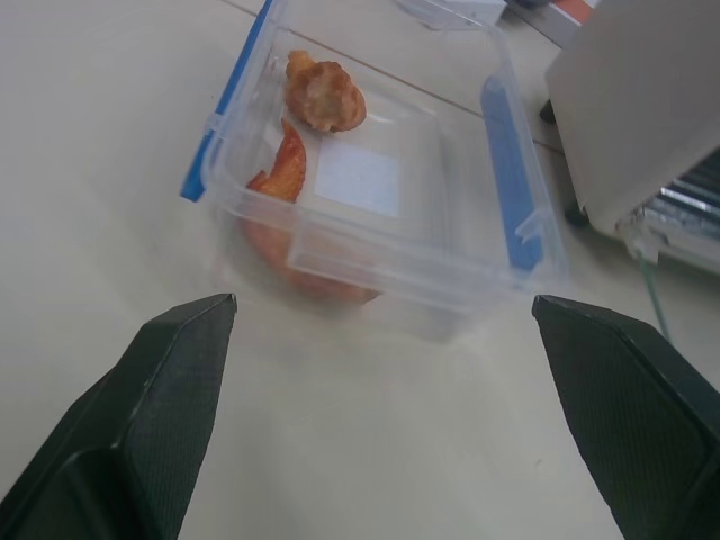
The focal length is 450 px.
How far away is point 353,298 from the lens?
19.3 centimetres

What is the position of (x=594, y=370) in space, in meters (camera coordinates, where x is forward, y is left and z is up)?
(0.078, -0.042, -0.018)

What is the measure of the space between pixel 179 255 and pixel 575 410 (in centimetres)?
15.2

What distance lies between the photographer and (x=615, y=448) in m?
0.071

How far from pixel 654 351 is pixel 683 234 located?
25.2cm

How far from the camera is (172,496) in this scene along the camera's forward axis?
0.068 m

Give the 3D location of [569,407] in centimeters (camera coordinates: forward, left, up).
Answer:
(8.7, -4.1, -2.7)

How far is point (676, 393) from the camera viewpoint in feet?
0.198

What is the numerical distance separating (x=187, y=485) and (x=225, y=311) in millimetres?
35

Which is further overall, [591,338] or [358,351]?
[358,351]

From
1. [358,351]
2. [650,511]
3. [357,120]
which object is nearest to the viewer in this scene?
[650,511]

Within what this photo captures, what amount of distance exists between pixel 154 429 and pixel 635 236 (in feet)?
0.936

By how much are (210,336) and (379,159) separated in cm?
20.5

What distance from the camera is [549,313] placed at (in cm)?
9.7

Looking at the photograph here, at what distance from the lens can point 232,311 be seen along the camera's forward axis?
0.337ft

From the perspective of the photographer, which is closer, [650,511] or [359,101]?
[650,511]

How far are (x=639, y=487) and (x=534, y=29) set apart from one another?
548 millimetres

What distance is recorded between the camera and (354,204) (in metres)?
0.241

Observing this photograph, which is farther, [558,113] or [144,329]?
[558,113]

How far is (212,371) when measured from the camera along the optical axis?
8.8 cm

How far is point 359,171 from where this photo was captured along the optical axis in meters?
0.258

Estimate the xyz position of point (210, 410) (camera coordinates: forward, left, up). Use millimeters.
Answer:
(87, 30, -27)

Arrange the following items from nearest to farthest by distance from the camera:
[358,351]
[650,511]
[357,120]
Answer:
[650,511]
[358,351]
[357,120]
